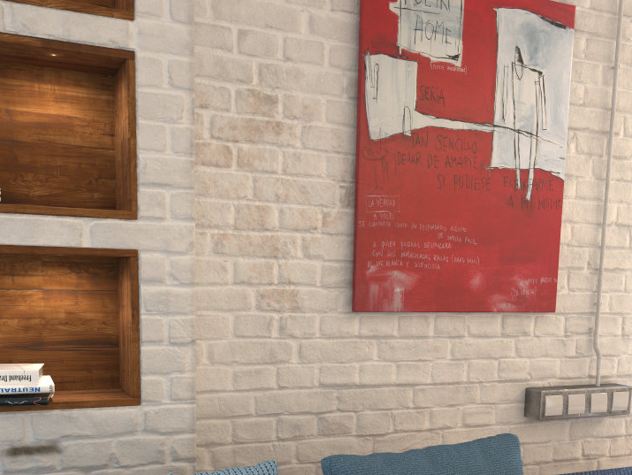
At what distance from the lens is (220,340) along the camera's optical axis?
2.10 metres

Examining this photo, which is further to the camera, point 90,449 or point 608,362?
point 608,362

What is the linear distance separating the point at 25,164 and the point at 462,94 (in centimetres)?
125

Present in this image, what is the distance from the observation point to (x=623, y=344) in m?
2.70

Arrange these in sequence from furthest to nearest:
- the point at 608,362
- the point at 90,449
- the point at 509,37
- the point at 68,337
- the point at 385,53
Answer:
1. the point at 608,362
2. the point at 509,37
3. the point at 385,53
4. the point at 68,337
5. the point at 90,449

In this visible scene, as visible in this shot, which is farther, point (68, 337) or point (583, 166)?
point (583, 166)

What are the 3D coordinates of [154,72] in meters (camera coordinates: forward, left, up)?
(1.89, 0.37, 0.37)

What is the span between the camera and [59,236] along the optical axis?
1785mm

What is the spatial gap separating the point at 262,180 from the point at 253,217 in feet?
0.34

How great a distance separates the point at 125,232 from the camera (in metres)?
1.84

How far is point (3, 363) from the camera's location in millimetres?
1830

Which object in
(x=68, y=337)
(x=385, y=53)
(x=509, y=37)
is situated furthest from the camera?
(x=509, y=37)

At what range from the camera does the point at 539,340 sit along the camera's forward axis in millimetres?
2551

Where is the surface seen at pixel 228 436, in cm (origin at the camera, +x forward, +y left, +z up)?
(210, 25, -55)

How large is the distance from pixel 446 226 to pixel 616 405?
2.95 feet

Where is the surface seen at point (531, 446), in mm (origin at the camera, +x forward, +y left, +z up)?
(2529, -736, -700)

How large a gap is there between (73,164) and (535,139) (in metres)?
1.39

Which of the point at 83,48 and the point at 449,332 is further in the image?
the point at 449,332

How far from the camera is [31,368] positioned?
5.76 feet

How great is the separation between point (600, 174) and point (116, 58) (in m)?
1.62

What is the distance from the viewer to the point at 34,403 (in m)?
1.70

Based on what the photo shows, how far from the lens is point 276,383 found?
2.16m

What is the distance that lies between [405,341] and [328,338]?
260 mm
